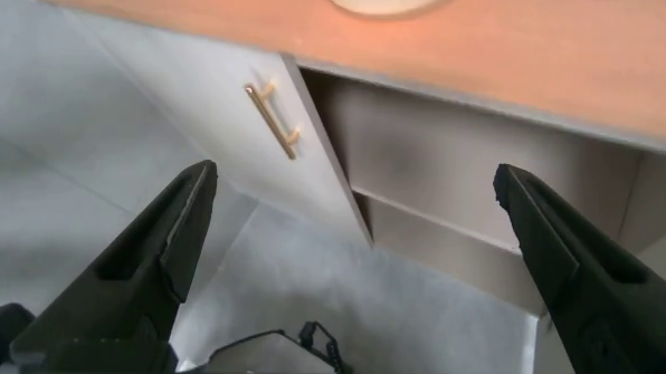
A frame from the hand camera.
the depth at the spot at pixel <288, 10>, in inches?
12 inches

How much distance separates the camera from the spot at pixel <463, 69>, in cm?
24 centimetres

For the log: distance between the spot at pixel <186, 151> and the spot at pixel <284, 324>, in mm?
525 millimetres

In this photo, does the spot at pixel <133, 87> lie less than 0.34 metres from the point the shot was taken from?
No

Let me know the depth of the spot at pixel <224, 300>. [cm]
108 centimetres

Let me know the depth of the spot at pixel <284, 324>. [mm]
1001 millimetres

